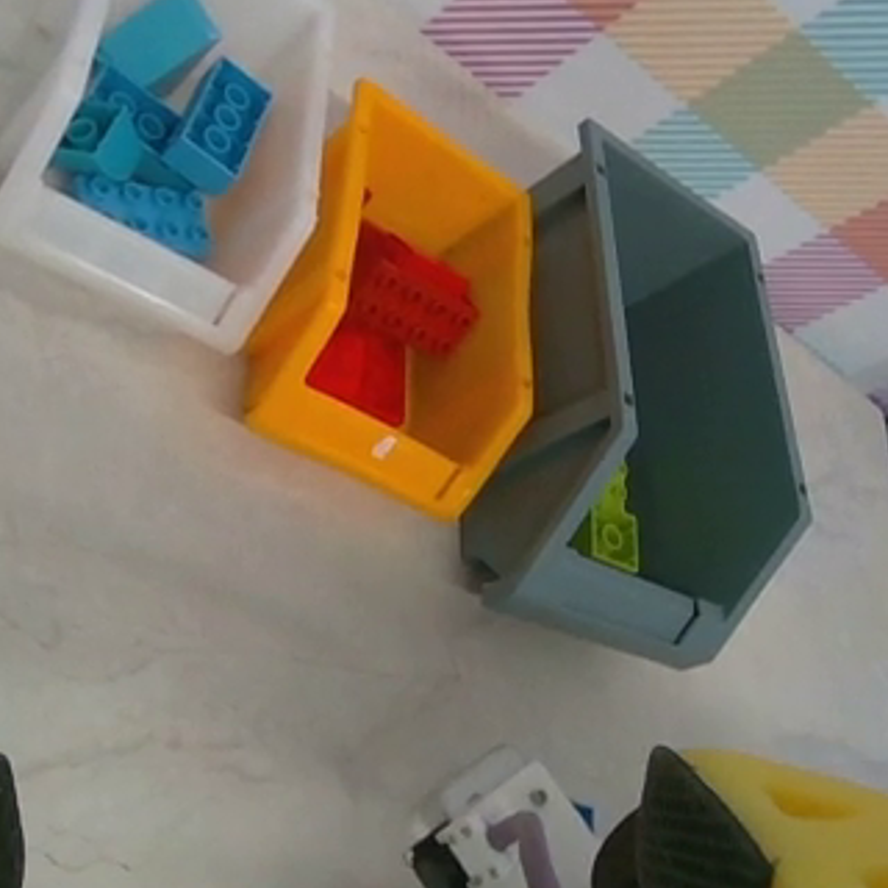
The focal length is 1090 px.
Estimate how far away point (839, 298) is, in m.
0.896
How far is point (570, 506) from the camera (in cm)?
49.2
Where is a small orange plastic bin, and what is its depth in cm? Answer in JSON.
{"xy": [428, 187], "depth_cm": 56.7}
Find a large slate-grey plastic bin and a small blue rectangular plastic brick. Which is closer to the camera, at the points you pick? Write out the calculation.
Large slate-grey plastic bin: pixel (650, 317), depth ≈ 68.2 cm
Small blue rectangular plastic brick: pixel (167, 34), depth ≈ 51.0 cm
Comparison: 51.0 < 68.2
Closer: small blue rectangular plastic brick
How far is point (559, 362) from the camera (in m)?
0.532
